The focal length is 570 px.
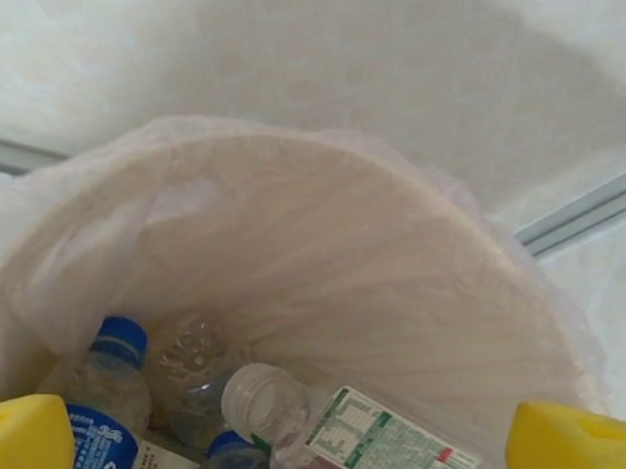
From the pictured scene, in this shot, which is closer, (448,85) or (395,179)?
(395,179)

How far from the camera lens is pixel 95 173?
157mm

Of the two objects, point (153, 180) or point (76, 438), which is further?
point (76, 438)

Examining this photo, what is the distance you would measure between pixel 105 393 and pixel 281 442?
0.085 metres

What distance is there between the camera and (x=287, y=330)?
13.28 inches

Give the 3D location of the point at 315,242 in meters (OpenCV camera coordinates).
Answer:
(0.001, 0.004, 0.273)

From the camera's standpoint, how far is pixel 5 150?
18.28 inches

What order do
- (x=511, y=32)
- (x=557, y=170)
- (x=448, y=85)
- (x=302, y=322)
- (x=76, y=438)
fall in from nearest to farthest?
(x=76, y=438) → (x=302, y=322) → (x=511, y=32) → (x=448, y=85) → (x=557, y=170)

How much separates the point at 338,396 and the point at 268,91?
0.291 m

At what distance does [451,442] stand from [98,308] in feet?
0.513

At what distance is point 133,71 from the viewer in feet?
1.388

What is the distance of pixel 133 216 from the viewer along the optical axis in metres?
0.193

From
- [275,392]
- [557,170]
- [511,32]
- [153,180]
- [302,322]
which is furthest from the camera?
[557,170]

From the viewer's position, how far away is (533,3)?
407 mm

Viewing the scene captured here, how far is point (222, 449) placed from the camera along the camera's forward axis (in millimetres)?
290

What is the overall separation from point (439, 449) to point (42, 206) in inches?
6.00

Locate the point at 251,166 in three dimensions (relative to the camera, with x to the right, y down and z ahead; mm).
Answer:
(-23, -26, 212)

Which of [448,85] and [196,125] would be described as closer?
[196,125]

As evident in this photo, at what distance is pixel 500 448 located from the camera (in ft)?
0.635

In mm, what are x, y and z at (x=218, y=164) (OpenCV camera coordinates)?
(-34, -25, 200)

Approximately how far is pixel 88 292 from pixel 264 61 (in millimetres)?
269

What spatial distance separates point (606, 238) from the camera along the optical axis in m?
0.679

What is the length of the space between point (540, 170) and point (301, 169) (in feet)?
1.514
